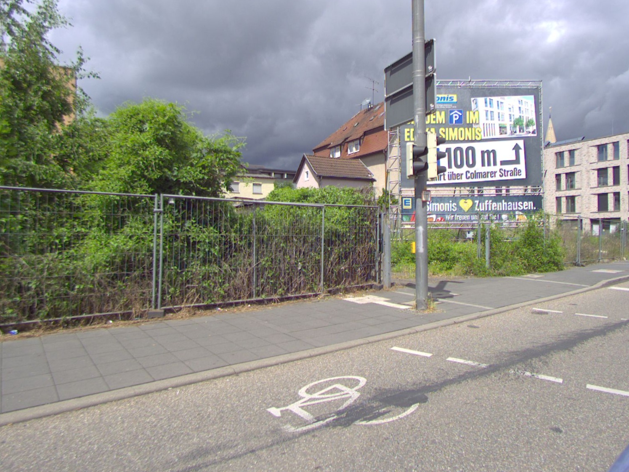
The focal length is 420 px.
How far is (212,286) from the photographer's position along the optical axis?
7608mm

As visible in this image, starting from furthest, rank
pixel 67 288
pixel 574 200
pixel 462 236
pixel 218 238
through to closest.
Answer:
pixel 574 200 > pixel 462 236 > pixel 218 238 > pixel 67 288

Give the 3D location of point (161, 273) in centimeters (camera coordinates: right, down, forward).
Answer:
(-257, 60, 703)

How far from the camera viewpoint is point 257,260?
26.6ft

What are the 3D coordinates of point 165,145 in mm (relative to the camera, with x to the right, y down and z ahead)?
(-2833, -1656, 7916)

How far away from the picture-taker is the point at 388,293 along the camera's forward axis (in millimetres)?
9333

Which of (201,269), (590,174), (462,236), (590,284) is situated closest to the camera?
(201,269)

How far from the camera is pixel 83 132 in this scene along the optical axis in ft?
30.6

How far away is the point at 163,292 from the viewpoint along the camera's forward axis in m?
7.16

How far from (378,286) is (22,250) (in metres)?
7.04

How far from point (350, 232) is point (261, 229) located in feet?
7.76

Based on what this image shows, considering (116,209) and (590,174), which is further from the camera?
(590,174)

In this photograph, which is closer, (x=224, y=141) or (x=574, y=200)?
(x=224, y=141)

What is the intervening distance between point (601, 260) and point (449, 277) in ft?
35.4

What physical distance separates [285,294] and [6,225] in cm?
469

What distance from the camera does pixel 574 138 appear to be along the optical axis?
6202 cm

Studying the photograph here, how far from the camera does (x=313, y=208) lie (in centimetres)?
1043

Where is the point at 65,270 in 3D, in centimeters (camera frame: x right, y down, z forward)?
(-369, 49, 618)

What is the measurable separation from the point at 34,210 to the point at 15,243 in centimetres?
189

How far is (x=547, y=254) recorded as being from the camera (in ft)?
47.6

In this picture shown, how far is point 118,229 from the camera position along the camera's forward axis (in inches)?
290

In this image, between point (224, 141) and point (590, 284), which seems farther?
point (590, 284)

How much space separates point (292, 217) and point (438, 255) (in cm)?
759
